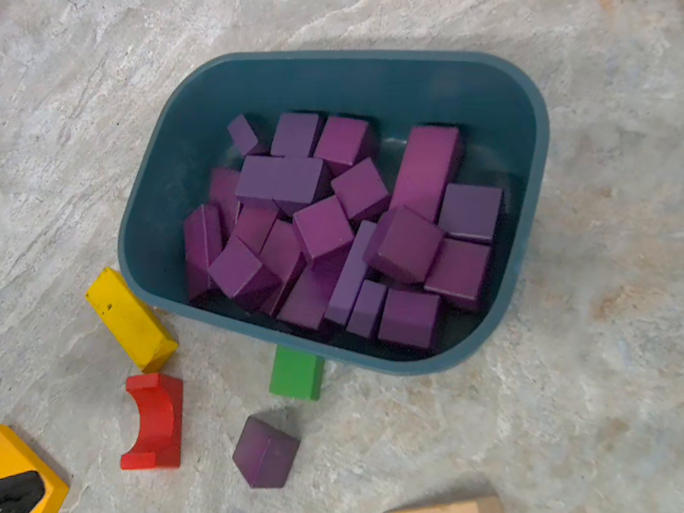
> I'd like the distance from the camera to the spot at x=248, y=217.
347 millimeters
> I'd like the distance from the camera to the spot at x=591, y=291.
287 millimeters
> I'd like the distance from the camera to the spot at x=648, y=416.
259 millimeters
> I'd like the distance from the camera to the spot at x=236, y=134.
360 millimeters
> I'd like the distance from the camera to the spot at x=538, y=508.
259 millimeters
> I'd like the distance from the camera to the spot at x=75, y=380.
387 millimeters
